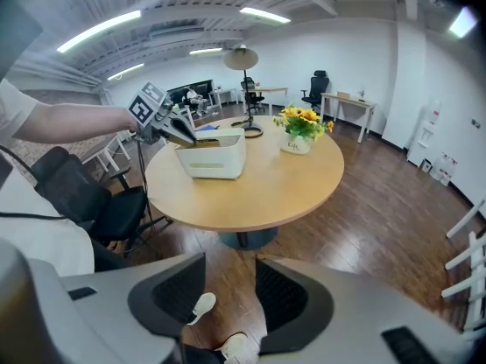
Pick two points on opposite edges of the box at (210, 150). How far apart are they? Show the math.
True size ≈ 16.0 cm
Opposite edges: (210, 130), (210, 177)
Size in the image = 177 - 130 = 47 px
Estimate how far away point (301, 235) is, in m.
0.995
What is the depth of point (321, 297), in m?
0.045
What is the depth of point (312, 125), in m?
0.384
